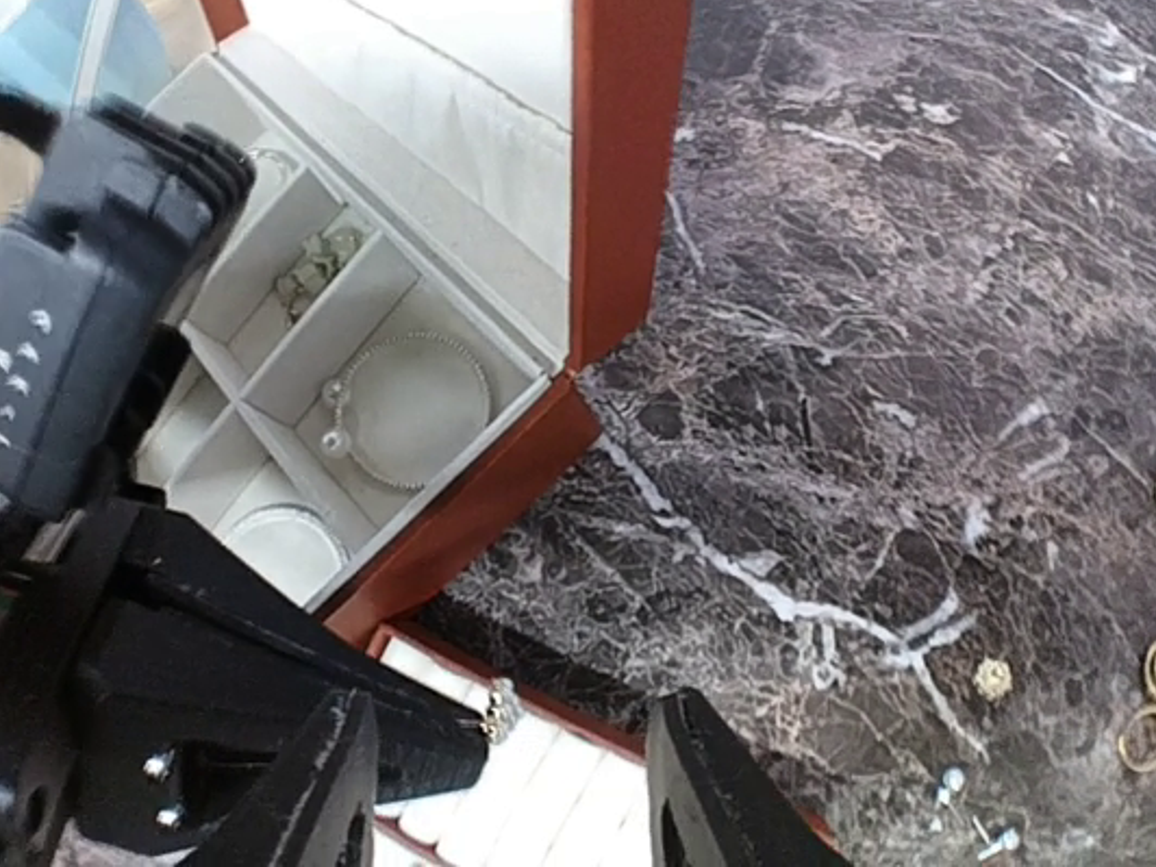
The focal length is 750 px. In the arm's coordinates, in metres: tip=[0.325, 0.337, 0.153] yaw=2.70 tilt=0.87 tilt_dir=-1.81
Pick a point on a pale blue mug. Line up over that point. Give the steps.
Pale blue mug: pixel (16, 42)
Going straight down, the gripper lands at: (618, 676)
Offset right in the picture: about -0.250 m
Offset up in the picture: about 0.253 m
Picture right, in the arm's axes = (cos(yaw), sin(yaw)) = (cos(2.70), sin(2.70)) = (-0.904, 0.427)
Picture up, in the arm's axes = (-sin(yaw), cos(yaw)) = (-0.427, -0.904)
Move = offset right * picture right + offset up * picture up = -0.250 * (-0.904, 0.427) + 0.253 * (-0.427, -0.904) = (0.118, -0.335) m
New position = tip + move = (0.325, 0.337) + (0.118, -0.335) = (0.443, 0.002) m
Length of the move = sqrt(0.118^2 + (-0.335)^2) = 0.355 m
Lined up before the move (within 0.02 m)? 0.355 >= 0.02, so no
